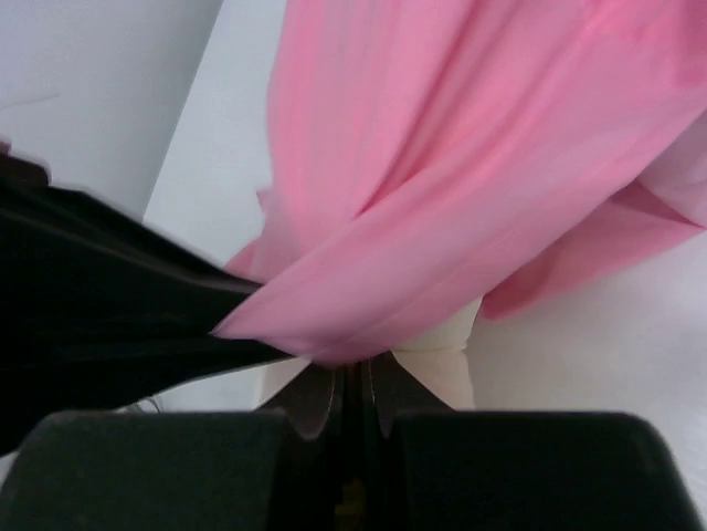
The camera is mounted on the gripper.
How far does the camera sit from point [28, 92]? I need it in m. Its depth is about 0.536 m.
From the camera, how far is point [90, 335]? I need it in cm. Roughly 7.9 cm.
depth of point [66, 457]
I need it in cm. The camera is 3.2 cm from point [66, 457].
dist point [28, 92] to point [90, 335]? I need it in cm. I'd say 62.8 cm.
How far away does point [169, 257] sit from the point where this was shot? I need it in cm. Around 11.5 cm.
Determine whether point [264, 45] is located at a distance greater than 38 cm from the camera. yes
